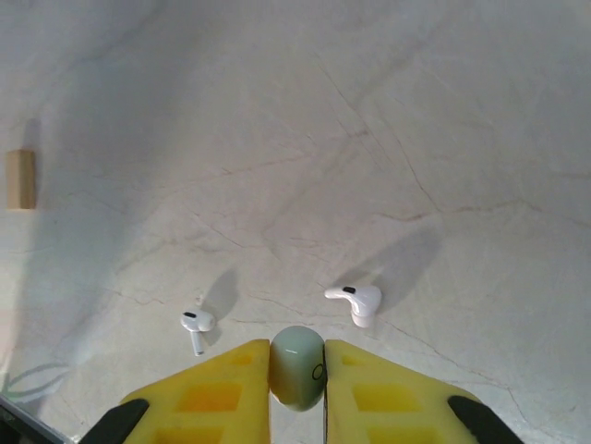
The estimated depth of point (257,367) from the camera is 7.5 centimetres.
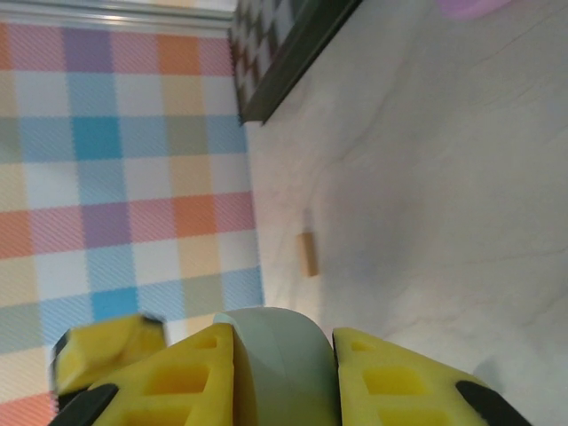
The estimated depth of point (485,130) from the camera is 21.6 centimetres.
